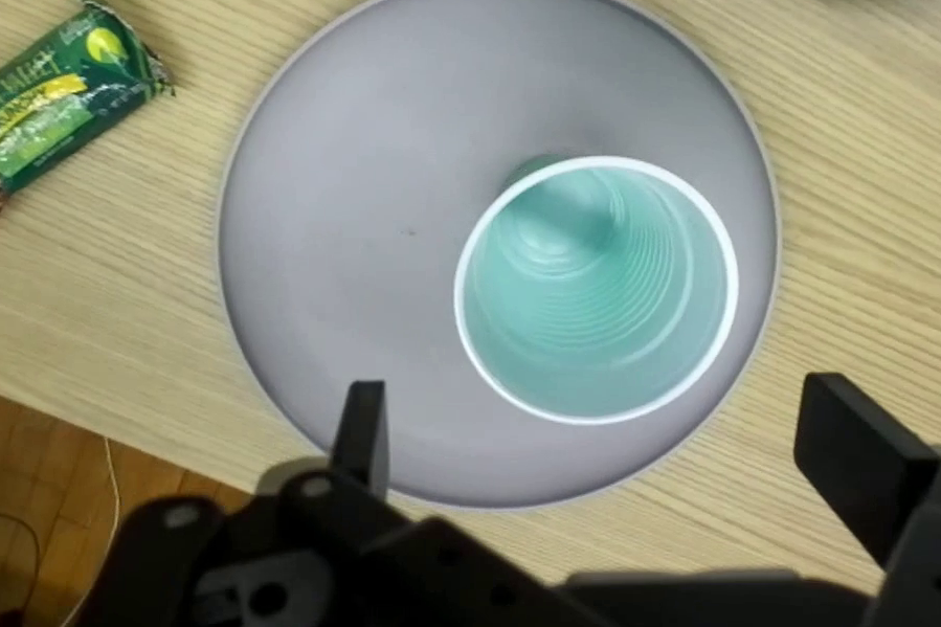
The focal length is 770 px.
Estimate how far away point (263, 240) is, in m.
0.37
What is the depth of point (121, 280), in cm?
38.9
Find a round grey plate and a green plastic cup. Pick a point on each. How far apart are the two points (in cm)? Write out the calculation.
Round grey plate: at (487, 69), depth ≈ 33.5 cm
Green plastic cup: at (594, 289), depth ≈ 34.3 cm
Gap across the image ≈ 10.7 cm
Depth gap = 34.3 - 33.5 = 0.8 cm
Total distance = √(gap across the image² + depth gap²) = √(10.7² + 0.8²) = 10.7 cm
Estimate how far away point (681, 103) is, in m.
0.33
